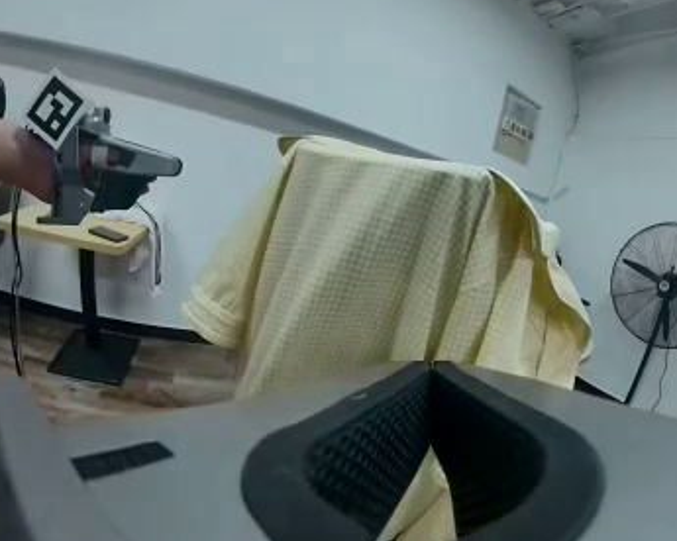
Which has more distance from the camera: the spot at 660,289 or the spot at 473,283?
the spot at 660,289
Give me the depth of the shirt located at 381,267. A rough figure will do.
10 inches
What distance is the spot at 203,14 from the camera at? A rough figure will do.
49 inches
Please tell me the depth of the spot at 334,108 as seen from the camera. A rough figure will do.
62 inches
